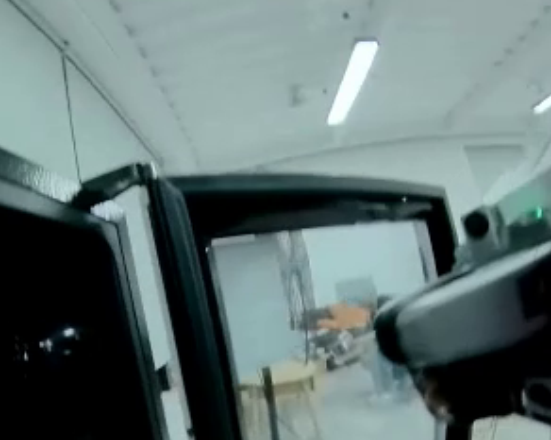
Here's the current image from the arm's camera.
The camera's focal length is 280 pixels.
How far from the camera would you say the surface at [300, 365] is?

about 0.24 metres

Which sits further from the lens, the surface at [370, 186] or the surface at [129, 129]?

the surface at [129, 129]

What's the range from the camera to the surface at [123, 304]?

about 0.16 metres

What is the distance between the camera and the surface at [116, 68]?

about 2.11 metres

